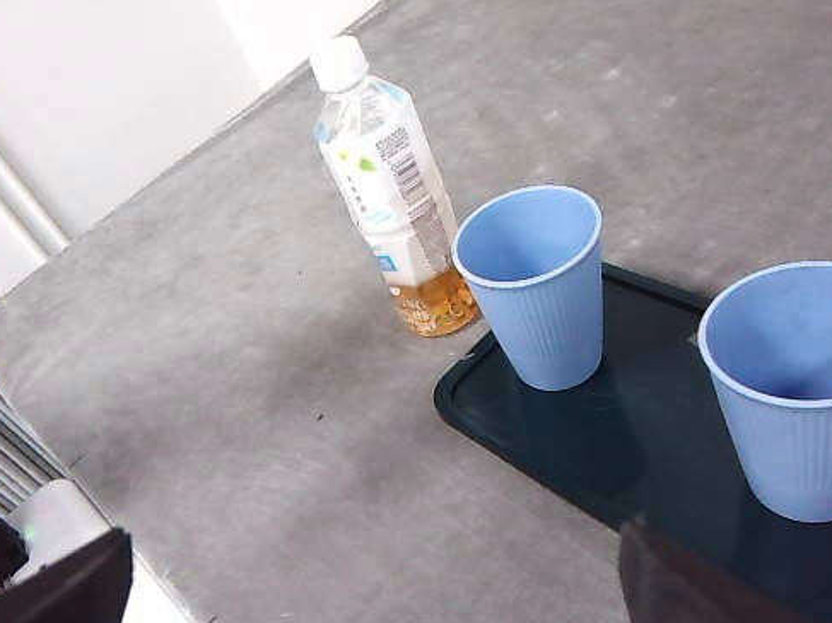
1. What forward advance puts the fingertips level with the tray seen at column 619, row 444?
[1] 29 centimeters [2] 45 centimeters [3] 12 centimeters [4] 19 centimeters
1
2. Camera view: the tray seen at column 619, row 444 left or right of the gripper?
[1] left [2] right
2
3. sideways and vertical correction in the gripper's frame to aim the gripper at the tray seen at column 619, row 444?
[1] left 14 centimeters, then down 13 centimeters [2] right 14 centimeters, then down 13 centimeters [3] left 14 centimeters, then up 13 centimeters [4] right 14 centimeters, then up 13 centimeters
2
